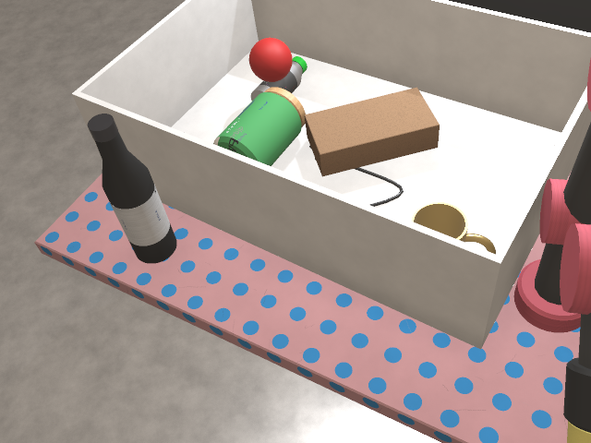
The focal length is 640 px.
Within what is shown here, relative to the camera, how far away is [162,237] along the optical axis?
0.859 metres

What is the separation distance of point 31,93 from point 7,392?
1.132 meters

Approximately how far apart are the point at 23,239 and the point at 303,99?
1.064m

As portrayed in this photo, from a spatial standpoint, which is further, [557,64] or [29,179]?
[29,179]

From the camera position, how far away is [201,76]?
1.082 meters

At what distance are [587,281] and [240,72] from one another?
81.2 cm

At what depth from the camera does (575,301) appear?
1.499 feet

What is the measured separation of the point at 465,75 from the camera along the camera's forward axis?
98.0 cm

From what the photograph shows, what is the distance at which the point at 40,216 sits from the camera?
5.968ft

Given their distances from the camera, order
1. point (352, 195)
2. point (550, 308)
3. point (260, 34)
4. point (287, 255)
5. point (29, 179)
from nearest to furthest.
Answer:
point (550, 308) → point (287, 255) → point (352, 195) → point (260, 34) → point (29, 179)

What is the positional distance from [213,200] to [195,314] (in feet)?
0.500

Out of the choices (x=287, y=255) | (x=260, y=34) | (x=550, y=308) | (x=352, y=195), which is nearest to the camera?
(x=550, y=308)

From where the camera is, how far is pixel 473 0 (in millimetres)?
1390

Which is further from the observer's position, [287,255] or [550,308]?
[287,255]

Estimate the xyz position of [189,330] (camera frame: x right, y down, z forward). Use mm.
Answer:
(-250, 259, 1523)

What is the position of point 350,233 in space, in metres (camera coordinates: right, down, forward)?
(0.062, 0.013, 0.730)

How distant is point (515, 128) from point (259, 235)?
1.407 ft

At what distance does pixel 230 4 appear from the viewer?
1.077 meters

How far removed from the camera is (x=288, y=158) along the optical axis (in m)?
0.985

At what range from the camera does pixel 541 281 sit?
28.82 inches

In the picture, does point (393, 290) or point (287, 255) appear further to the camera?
point (287, 255)

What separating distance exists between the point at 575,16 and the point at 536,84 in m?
0.490

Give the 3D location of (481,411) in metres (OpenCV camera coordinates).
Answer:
(0.204, 0.208, 0.703)
